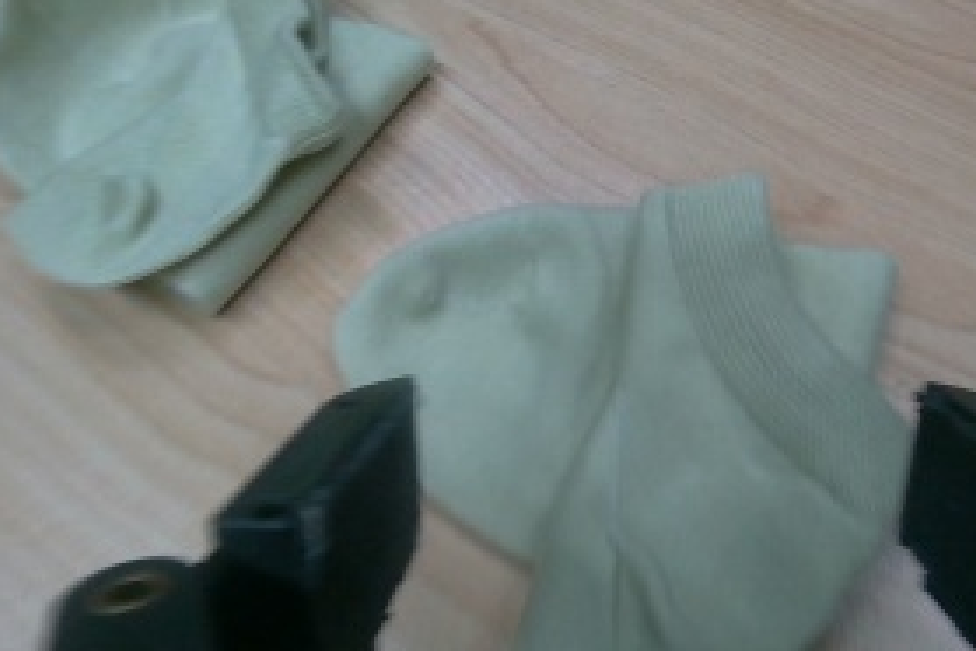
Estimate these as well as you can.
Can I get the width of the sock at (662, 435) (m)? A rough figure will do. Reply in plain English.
The physical width of the sock at (662, 435) comes out to 0.08 meters.
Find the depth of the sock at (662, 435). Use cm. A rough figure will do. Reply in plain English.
The camera sees the sock at (662, 435) at a depth of 13 centimeters.
